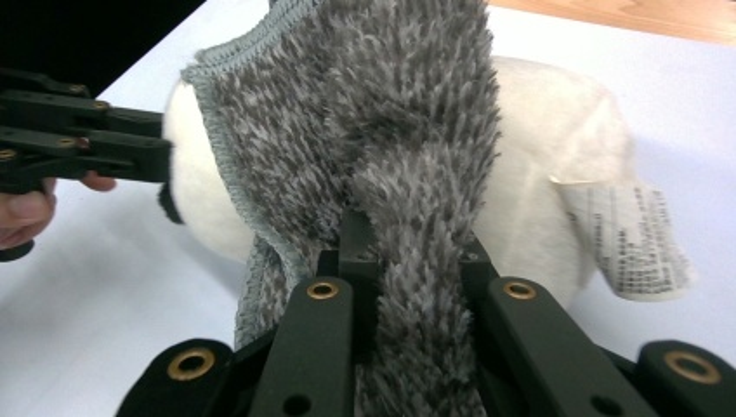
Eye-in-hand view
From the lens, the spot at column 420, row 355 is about 7.6cm away.
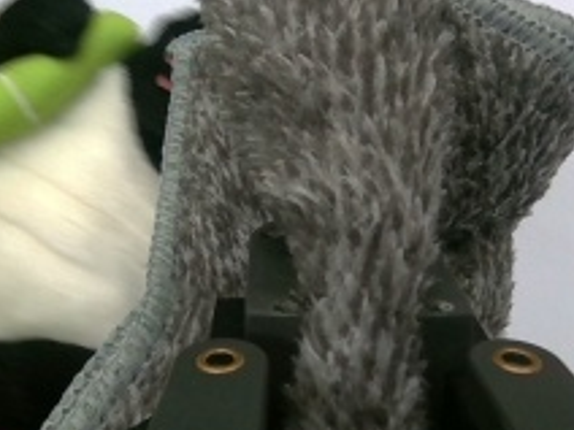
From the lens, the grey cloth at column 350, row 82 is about 8.6cm away.
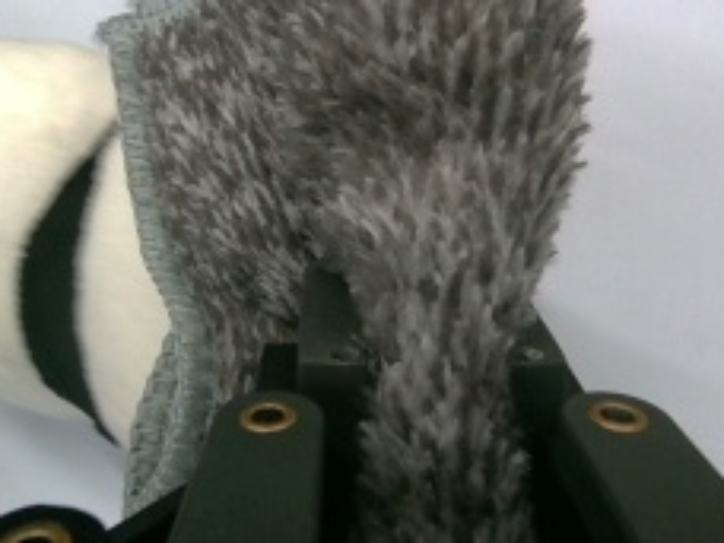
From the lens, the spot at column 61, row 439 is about 30.3cm away.
